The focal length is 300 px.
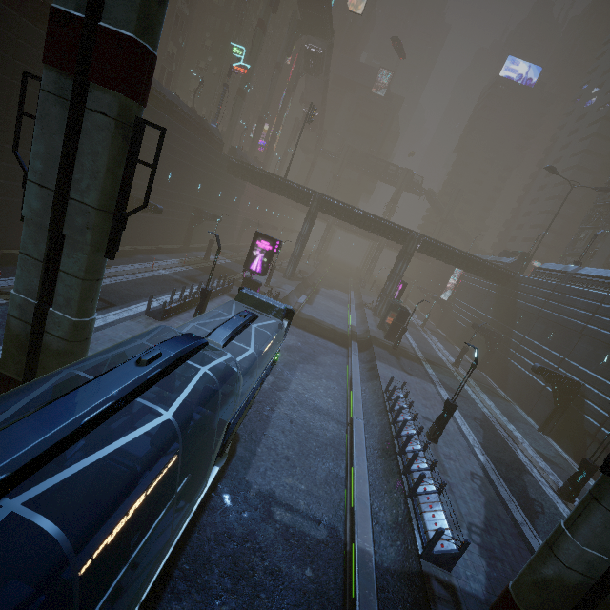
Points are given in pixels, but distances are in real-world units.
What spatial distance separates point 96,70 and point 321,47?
65667 mm

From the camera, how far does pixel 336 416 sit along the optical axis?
1733 centimetres

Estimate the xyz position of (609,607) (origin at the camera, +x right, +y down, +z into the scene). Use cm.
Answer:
(741, 736, 742)

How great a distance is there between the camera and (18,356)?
27.5 feet

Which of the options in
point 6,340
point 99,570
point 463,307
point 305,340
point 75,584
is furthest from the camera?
point 463,307

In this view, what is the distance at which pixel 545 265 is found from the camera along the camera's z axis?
112ft

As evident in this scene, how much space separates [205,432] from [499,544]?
12350 millimetres

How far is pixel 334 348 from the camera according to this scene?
27.4 metres

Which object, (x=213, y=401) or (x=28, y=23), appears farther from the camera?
(x=28, y=23)

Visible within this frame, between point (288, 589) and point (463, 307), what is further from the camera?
point (463, 307)

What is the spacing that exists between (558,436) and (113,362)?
100ft

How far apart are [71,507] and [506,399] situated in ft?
112

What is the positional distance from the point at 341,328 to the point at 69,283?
2861cm

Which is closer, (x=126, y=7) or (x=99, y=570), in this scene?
(x=99, y=570)

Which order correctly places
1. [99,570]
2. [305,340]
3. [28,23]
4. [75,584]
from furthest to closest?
1. [305,340]
2. [28,23]
3. [99,570]
4. [75,584]

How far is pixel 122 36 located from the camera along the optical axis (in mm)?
6273

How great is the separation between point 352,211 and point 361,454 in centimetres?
3137

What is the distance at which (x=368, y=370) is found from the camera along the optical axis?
24469 millimetres

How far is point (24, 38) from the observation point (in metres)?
15.1

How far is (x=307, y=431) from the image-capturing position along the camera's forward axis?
15.1 metres

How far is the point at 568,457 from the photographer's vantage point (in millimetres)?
21672

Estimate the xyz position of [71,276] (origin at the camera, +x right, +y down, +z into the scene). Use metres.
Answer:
(-5.87, -0.71, 7.68)

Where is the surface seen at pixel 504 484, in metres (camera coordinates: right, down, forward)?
(10.03, 9.02, 15.32)
